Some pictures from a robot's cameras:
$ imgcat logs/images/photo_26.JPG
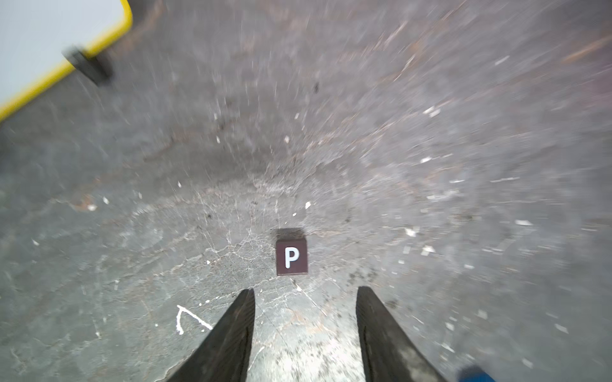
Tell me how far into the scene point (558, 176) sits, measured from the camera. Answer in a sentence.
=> It's about 236 millimetres away.
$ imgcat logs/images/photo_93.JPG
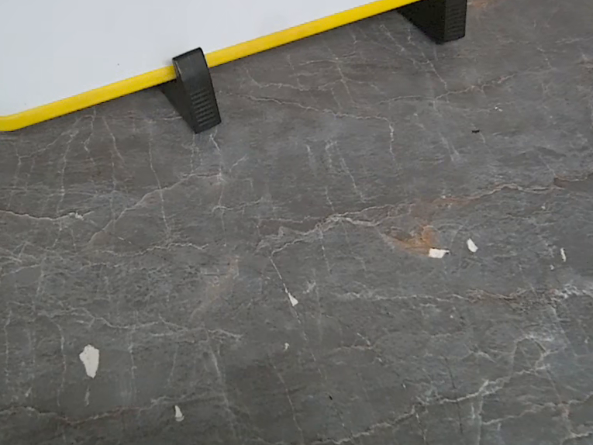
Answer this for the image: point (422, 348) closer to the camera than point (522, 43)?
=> Yes.
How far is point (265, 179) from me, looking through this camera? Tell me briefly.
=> 214 millimetres or so.
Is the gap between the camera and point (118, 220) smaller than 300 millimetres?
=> Yes.
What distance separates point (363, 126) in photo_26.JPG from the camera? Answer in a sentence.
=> Point (363, 126) in photo_26.JPG sits about 232 millimetres away.
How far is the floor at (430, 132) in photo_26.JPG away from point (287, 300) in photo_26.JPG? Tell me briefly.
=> 224 millimetres
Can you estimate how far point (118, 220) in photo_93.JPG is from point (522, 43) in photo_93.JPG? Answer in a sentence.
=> The distance is about 221 millimetres.
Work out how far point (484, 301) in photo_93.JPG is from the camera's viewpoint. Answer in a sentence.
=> I'd estimate 192 millimetres.
